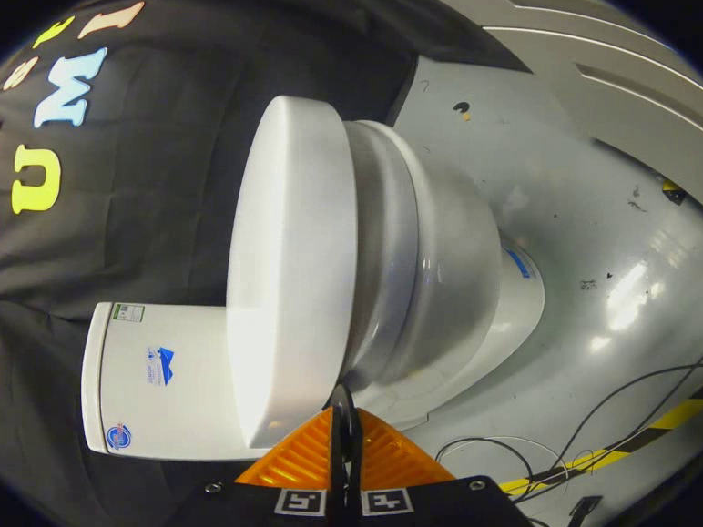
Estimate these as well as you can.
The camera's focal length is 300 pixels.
* **the spot at (483, 417) distance to camera:** 392 mm
* **viewer distance to the spot at (198, 163):** 806 mm
* **camera range to the spot at (575, 244):** 338 mm
* **the spot at (171, 193) depth estimate:** 835 mm
* **the spot at (464, 74) depth from viewpoint:** 583 mm
* **the spot at (560, 208) distance from lens:** 367 mm
* **camera depth of the spot at (115, 189):** 751 mm
